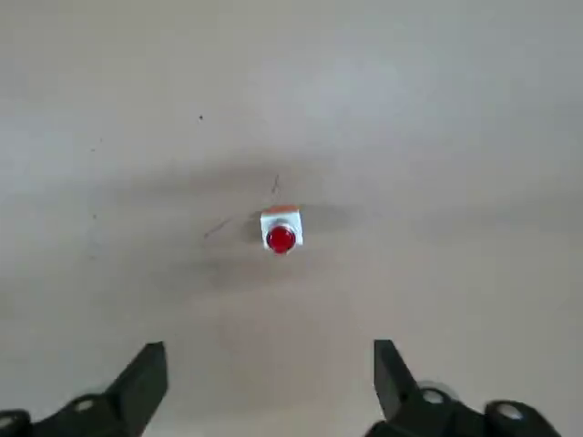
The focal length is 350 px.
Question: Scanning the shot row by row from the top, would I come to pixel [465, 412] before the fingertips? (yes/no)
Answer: No.

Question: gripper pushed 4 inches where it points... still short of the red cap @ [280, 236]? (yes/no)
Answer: Yes.

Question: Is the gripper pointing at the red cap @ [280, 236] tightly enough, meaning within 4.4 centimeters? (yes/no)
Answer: Yes.

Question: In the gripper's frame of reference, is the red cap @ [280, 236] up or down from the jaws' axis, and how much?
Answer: Up 0.9 inches.

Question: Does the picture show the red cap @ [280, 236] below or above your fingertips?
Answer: Above.

